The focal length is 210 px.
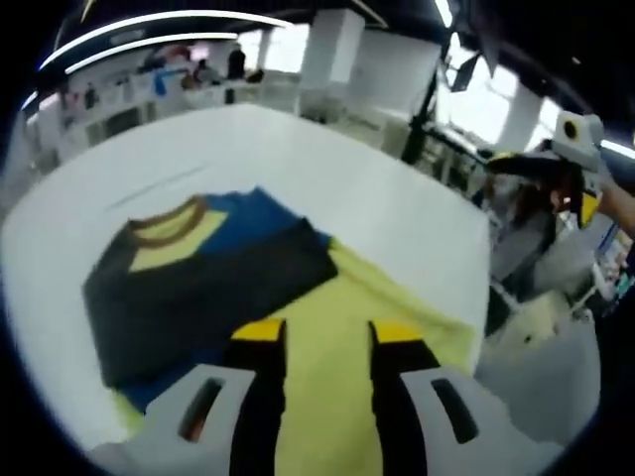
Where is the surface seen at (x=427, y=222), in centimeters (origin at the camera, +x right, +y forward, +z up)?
(20.0, 38.3, 1.9)

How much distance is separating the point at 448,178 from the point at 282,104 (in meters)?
1.966

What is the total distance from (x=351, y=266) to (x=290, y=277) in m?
0.079

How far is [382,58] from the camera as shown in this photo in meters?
3.290

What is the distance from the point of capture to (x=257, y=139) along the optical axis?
1.703ft

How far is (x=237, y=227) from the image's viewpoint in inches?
10.34

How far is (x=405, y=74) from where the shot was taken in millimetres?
3279

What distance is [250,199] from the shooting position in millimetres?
307

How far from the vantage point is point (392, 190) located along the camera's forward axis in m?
0.445

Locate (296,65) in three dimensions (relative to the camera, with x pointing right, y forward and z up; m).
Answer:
(-0.668, 3.657, 3.752)

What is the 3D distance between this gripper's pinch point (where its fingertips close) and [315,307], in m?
0.088

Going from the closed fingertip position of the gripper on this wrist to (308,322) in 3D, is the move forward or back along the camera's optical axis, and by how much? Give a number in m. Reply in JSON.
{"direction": "forward", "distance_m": 0.069}

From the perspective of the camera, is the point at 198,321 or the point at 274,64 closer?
the point at 198,321

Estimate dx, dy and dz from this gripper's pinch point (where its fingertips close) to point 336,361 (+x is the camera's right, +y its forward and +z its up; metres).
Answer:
(0.013, 0.044, -0.069)

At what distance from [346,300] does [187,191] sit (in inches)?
12.07

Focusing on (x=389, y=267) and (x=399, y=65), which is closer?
(x=389, y=267)

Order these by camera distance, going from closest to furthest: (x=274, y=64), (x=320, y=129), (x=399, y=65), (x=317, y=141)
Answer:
(x=317, y=141) → (x=320, y=129) → (x=399, y=65) → (x=274, y=64)

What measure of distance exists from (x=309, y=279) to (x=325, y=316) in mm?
47

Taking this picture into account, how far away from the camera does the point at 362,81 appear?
149.98 inches

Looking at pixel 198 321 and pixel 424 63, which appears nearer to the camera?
pixel 198 321

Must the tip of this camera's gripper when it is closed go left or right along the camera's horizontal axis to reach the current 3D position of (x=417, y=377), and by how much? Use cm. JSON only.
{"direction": "right", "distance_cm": 3.4}

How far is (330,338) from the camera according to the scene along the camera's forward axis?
0.186m

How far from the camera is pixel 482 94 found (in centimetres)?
236.8

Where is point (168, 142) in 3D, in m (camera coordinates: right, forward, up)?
(-0.449, 0.438, 0.256)

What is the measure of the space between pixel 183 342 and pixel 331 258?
0.623 feet

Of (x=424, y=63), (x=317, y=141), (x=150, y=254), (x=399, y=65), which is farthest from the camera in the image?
(x=399, y=65)

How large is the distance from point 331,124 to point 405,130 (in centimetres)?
203.8
